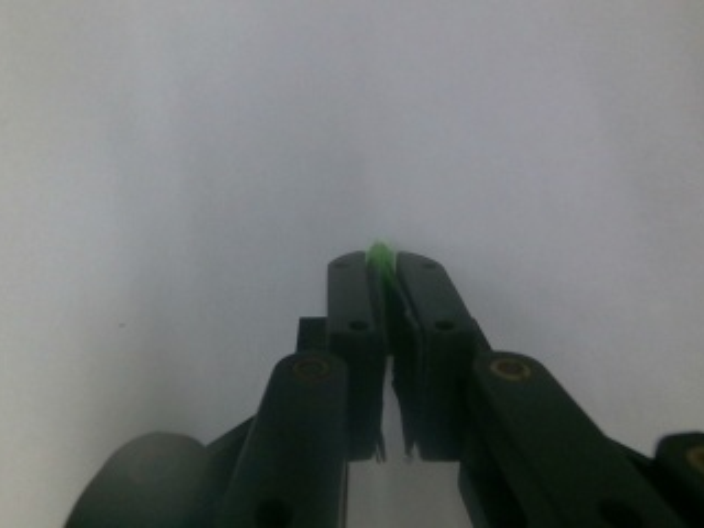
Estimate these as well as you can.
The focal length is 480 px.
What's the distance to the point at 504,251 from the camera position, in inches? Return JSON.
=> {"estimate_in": 4.3}
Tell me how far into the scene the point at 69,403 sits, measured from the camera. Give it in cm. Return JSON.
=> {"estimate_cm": 11.7}
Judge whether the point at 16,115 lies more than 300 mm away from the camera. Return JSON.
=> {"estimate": false}
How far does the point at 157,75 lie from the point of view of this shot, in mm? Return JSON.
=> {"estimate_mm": 126}
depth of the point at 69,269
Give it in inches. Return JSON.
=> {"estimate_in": 4.8}
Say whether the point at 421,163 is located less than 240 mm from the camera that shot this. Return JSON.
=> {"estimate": true}
